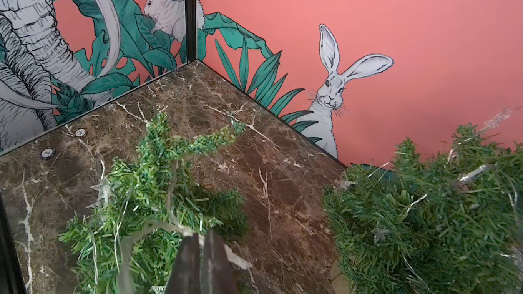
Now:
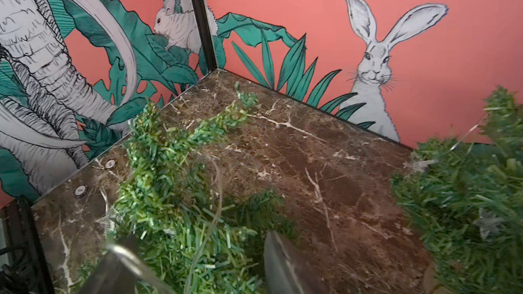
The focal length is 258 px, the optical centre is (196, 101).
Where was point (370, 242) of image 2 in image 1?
[298, 235]
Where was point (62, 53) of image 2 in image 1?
[49, 15]
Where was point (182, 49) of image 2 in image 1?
[167, 34]
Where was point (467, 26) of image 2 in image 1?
[403, 79]
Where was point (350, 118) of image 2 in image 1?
[303, 132]
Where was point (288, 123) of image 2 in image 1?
[251, 125]
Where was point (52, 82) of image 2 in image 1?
[33, 42]
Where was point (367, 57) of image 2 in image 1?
[327, 84]
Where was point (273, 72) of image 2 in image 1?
[247, 77]
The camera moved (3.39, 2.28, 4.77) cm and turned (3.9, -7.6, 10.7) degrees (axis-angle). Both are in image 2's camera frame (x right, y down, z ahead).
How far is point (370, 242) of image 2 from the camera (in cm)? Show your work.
Same point in image 1: (298, 235)
Lens distortion: small, but non-square pixels can throw off triangulation
Depth by eye ≈ 44.7 cm
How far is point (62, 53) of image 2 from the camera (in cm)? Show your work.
Same point in image 1: (49, 15)
Lens distortion: small, but non-square pixels can throw off triangulation
Depth by eye ≈ 65.8 cm
